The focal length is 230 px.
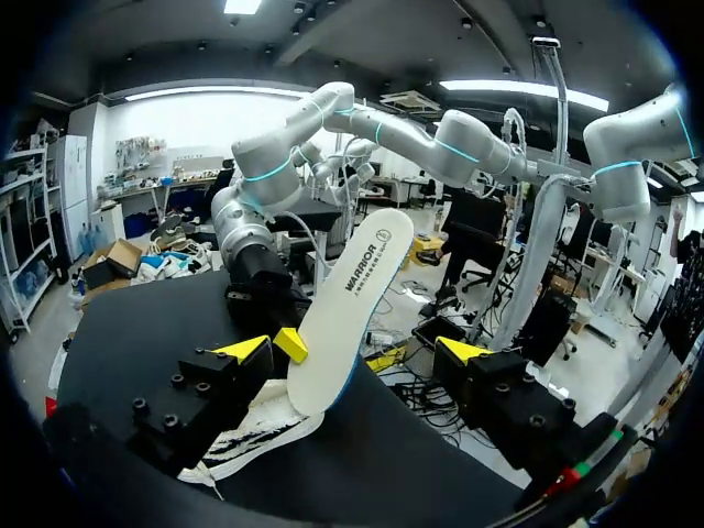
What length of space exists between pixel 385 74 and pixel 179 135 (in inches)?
173.41

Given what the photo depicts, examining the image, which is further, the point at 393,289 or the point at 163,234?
the point at 393,289

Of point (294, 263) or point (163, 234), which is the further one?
point (294, 263)

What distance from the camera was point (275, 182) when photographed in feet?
1.285

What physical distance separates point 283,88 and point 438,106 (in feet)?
10.854

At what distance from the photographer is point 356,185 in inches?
71.41

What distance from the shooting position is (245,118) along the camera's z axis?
3595 mm

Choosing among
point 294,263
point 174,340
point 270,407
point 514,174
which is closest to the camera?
point 270,407

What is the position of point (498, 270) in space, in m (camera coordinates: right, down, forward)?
(0.657, 0.054, 0.912)

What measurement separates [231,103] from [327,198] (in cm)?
346.3

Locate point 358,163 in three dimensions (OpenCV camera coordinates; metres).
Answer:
(0.028, -0.709, 1.639)

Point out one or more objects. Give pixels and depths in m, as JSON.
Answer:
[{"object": "shoe", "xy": [253, 433], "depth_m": 0.171}, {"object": "insole", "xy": [353, 296], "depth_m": 0.226}]

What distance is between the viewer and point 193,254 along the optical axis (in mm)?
1060

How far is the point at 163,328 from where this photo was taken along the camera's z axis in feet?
1.185

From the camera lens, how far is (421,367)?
41.35 inches

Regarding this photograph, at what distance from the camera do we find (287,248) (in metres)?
2.188

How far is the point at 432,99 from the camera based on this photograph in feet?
13.285

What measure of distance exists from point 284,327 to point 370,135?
487 mm
